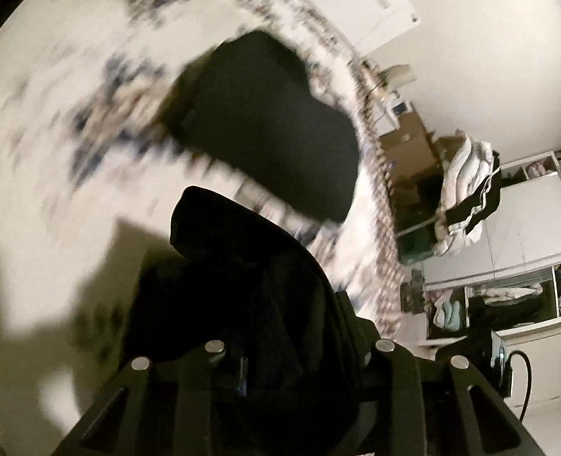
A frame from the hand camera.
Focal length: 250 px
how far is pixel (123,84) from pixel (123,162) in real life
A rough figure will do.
I get 10 cm.
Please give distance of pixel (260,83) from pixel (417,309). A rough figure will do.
I'd say 244 cm.
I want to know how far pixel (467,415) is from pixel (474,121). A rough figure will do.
Approximately 227 cm.
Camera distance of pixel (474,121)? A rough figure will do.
Roughly 146 cm.
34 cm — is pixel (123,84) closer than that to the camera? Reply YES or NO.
YES.
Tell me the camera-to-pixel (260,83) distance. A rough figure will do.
Estimated at 29 cm.
